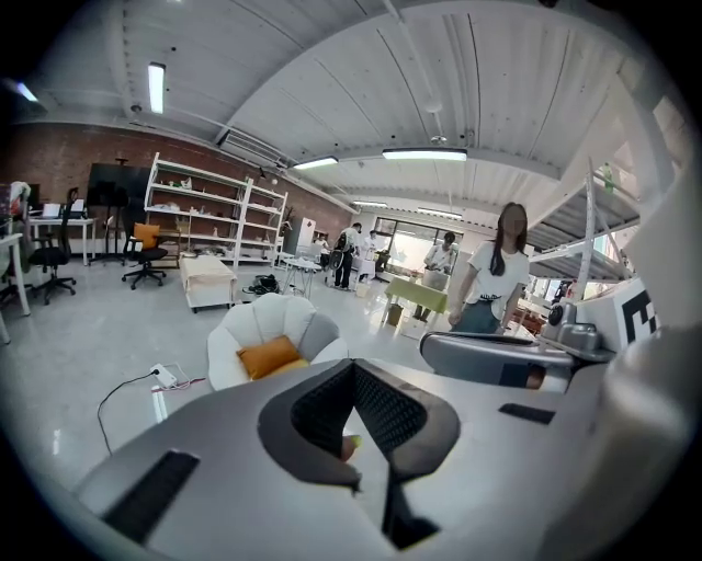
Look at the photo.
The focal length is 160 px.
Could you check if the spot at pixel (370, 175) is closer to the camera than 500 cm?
Yes
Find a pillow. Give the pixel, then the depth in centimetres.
(269, 356), 86 cm
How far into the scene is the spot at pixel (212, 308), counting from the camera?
Around 155 cm
